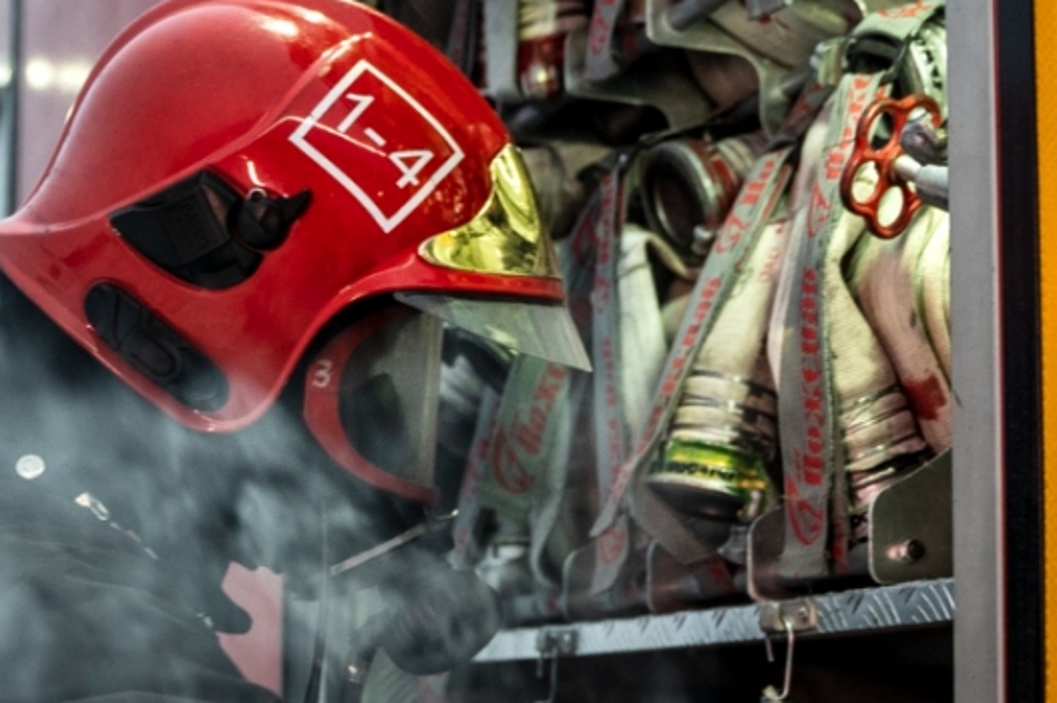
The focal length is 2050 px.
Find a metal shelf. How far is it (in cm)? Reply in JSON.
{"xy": [730, 623], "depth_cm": 126.4}
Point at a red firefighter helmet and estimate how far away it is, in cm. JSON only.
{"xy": [286, 221], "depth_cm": 123.0}
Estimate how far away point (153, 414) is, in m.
1.25
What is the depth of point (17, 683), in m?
0.95
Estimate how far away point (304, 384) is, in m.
1.27
